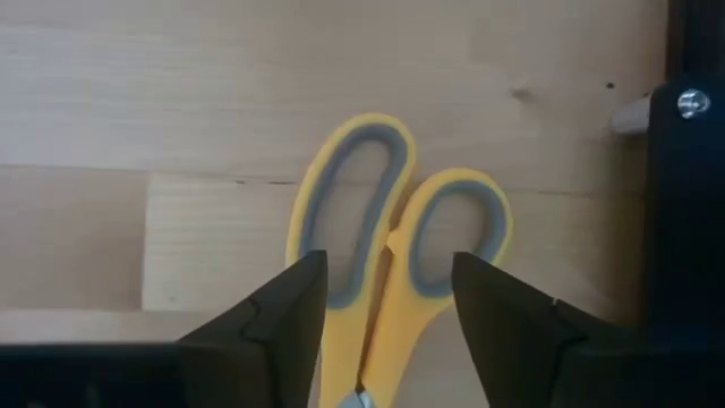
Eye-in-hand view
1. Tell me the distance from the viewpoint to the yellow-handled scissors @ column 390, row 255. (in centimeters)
13.3
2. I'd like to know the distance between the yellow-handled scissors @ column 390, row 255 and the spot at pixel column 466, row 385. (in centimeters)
5.8
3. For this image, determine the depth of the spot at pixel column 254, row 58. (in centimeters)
13.0
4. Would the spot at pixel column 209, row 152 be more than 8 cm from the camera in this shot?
Yes.
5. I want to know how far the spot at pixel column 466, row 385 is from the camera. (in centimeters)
13.8
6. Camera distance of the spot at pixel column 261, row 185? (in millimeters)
131
